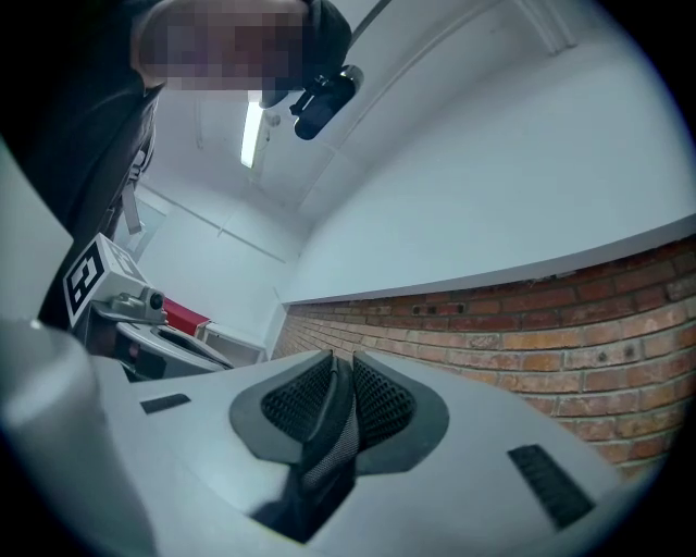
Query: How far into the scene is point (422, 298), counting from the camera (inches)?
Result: Point (422, 298) appears at a camera distance of 27.1 inches.
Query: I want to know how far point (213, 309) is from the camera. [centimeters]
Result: Point (213, 309) sits 215.9 centimeters from the camera.
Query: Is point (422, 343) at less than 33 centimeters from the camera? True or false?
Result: False.
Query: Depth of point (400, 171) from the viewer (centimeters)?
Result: From the lens, point (400, 171) is about 111.5 centimeters away.
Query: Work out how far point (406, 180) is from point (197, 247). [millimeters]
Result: The direct distance between point (406, 180) and point (197, 247) works out to 3067 millimeters.
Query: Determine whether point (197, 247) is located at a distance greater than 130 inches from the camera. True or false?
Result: False.
